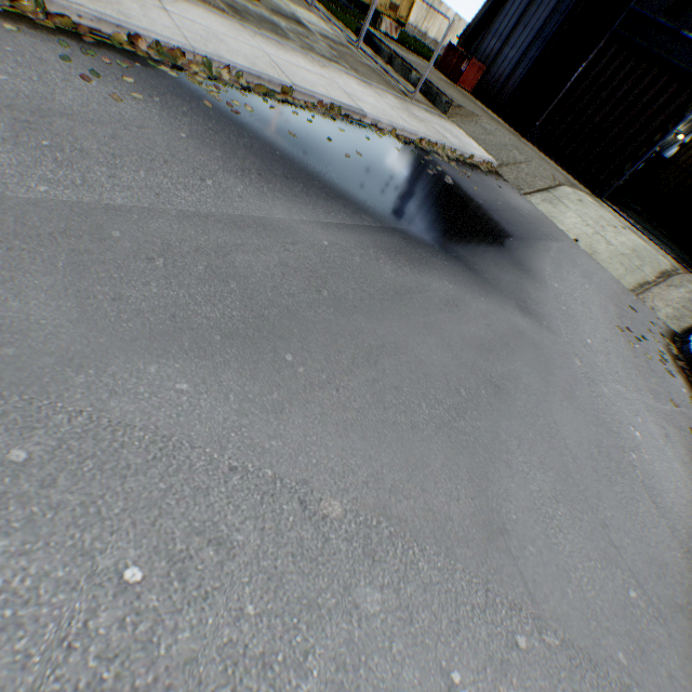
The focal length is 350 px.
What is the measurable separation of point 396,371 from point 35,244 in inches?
113

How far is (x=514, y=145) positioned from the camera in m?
13.2

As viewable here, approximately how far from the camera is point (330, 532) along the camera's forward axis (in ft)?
6.79

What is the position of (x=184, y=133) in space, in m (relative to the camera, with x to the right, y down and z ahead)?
(-1.93, -2.54, 4.13)

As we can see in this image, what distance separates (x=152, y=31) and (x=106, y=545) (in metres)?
6.79

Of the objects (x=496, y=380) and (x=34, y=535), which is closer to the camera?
(x=34, y=535)

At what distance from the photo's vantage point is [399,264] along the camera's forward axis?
4.55 metres

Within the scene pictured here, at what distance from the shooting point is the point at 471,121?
1342 cm

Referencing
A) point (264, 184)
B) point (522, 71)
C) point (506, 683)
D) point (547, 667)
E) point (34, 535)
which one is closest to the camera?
point (34, 535)

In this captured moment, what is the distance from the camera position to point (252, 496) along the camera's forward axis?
1996mm

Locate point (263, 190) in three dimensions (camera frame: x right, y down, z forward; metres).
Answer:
(-0.99, -1.86, 4.14)

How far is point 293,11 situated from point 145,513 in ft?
53.4

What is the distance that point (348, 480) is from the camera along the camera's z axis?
2.33 m

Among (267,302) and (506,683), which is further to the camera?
(267,302)

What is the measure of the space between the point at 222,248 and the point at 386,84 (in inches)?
455

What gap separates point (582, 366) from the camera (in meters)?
5.18

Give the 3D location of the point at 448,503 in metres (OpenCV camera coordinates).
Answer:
(0.76, 1.17, 2.58)

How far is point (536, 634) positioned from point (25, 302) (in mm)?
3846

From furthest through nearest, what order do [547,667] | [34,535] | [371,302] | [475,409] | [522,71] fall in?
[522,71] > [371,302] > [475,409] > [547,667] > [34,535]

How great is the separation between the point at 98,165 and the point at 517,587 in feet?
15.8

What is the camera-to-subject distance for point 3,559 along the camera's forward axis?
142 centimetres

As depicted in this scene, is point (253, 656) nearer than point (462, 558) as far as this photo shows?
Yes

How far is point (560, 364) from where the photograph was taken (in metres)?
4.88
